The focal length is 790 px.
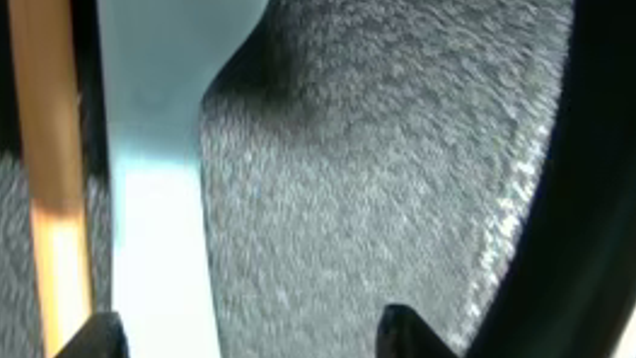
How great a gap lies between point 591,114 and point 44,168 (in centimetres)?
7.8

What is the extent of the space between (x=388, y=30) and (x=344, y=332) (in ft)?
0.172

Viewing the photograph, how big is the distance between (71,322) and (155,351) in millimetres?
15

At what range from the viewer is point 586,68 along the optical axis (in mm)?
114

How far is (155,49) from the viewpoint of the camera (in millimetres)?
104

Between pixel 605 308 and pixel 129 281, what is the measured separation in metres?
0.072

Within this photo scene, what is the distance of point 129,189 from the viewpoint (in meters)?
0.113

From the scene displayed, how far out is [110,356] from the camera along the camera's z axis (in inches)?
3.31

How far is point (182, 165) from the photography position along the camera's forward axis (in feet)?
0.372

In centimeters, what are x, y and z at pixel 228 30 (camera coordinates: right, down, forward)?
(-1.2, -2.0, 10.4)

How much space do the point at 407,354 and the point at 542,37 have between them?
5.3 centimetres

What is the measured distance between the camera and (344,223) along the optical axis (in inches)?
4.87

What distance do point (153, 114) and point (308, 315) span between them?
0.144ft

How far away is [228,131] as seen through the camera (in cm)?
11.3

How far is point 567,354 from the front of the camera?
13.0 centimetres

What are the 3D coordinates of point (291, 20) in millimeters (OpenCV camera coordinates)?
(-4, -22, 106)

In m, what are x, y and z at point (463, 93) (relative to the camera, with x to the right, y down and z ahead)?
(0.021, -0.013, 0.115)

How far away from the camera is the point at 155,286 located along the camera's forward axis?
0.122 m
